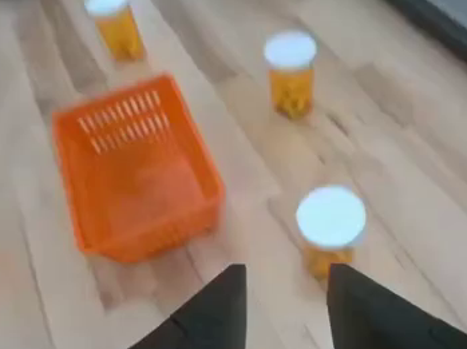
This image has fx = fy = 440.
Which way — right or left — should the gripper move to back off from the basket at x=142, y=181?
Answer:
Right.
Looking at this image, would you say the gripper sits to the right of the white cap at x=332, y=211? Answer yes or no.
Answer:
No.
